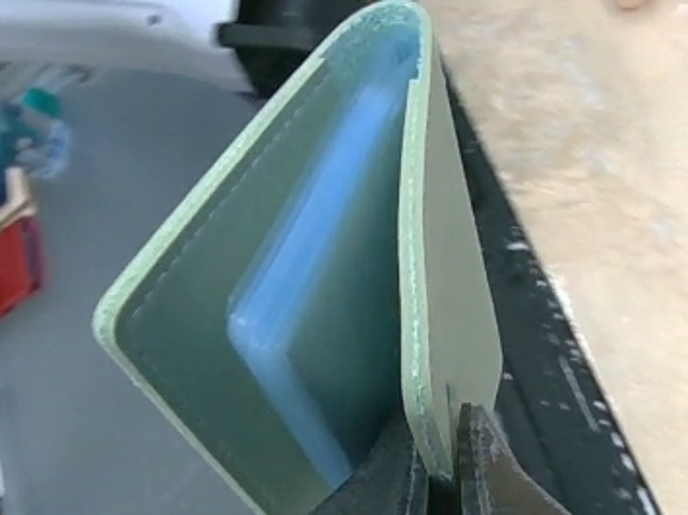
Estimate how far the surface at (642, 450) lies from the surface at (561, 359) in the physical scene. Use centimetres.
6.9 centimeters
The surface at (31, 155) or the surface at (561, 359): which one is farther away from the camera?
the surface at (31, 155)
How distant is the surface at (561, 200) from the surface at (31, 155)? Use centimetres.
50.5 centimeters
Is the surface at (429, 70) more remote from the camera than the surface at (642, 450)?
no
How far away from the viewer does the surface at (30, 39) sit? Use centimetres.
46.4 centimeters
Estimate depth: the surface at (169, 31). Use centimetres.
43.1 centimeters
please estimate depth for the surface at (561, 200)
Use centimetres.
44.9 centimeters
